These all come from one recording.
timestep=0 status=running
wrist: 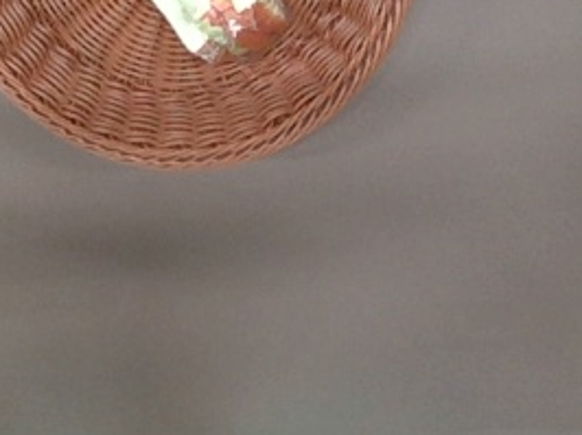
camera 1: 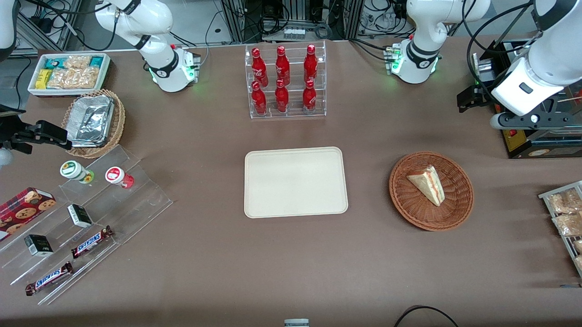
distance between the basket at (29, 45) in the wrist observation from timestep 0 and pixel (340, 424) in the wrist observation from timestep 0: 0.381 metres
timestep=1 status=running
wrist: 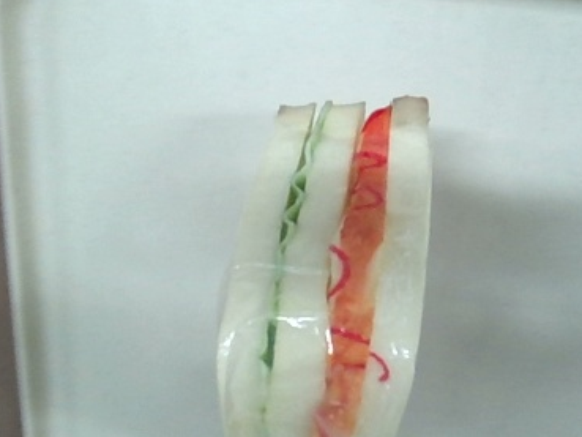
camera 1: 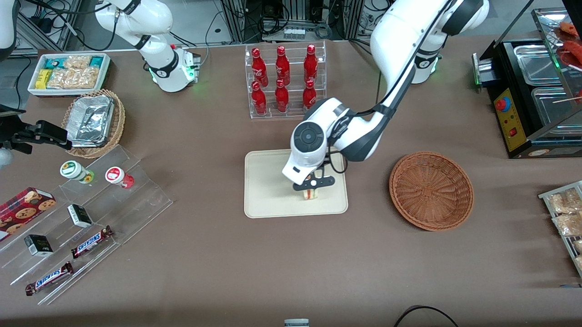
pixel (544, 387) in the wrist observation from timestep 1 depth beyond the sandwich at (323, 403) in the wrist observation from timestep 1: 0.126 metres
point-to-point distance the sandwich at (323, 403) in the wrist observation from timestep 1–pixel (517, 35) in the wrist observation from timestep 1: 0.166 metres
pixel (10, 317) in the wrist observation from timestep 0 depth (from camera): 0.648 metres
